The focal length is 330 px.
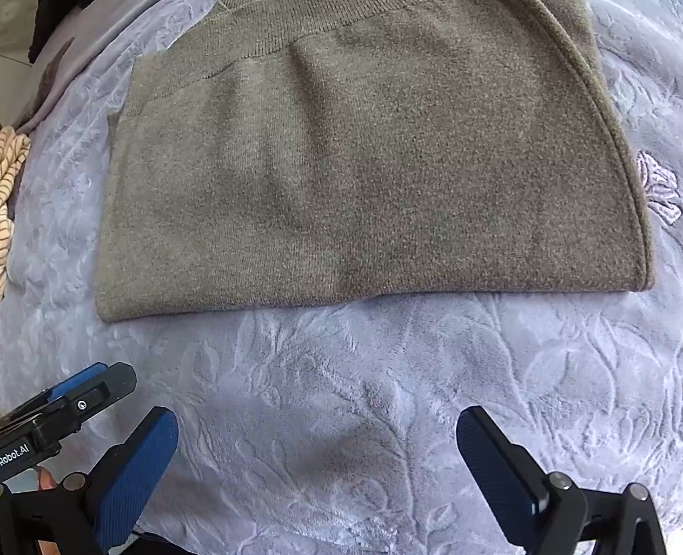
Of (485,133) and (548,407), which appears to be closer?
(548,407)

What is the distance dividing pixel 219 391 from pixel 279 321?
0.062m

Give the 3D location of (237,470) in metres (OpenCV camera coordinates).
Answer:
(-0.063, 0.117, 0.172)

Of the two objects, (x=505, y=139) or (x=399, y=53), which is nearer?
(x=505, y=139)

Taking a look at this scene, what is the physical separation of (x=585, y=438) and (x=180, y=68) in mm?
386

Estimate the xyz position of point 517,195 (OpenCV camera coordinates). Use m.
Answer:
(0.087, -0.042, 0.144)

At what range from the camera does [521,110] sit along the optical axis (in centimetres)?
14.8

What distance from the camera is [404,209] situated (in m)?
0.167

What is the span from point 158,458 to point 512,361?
0.153 meters

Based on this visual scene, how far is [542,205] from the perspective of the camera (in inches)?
5.44

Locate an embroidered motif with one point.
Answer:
(656, 186)

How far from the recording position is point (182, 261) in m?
0.215

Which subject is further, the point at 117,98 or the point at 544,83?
the point at 117,98

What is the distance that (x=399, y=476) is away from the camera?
13.2 centimetres

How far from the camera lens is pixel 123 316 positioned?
240mm

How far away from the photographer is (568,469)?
0.111 meters

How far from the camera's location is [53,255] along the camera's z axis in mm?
320

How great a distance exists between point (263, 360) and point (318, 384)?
0.135 ft
